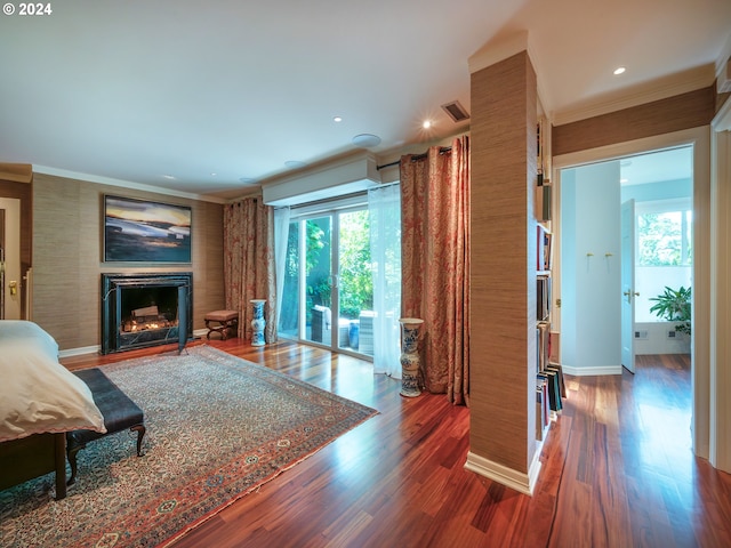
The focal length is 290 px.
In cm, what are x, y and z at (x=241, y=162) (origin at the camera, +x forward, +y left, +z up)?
(374, 158, 142)

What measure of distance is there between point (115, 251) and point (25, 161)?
1.41 metres

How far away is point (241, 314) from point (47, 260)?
2593 millimetres

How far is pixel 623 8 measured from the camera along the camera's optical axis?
58.4 inches

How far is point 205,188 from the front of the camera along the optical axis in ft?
16.4

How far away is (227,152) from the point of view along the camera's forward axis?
3.40m

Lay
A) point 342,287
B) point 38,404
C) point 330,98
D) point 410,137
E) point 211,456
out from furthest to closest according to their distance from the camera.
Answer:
1. point 342,287
2. point 410,137
3. point 330,98
4. point 211,456
5. point 38,404

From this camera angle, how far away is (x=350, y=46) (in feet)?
5.80

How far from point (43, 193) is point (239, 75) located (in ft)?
12.6

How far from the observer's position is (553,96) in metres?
2.25

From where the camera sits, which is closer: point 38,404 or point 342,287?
point 38,404

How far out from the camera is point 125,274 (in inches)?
179

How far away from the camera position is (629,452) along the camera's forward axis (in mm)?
1976

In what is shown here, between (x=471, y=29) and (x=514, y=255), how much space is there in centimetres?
127

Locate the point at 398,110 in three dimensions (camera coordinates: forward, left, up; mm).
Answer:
(2486, -275, 1387)

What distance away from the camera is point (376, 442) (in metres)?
2.09

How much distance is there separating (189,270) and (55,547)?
4547 millimetres

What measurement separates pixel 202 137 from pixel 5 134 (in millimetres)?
1887

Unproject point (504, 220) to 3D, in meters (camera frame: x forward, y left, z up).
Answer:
(1.69, -0.80, 0.30)

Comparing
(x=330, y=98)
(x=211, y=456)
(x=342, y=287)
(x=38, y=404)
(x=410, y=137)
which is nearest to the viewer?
(x=38, y=404)

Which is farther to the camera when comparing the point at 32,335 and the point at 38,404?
the point at 32,335

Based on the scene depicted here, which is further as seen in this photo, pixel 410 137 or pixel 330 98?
pixel 410 137

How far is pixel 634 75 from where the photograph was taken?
1995 millimetres
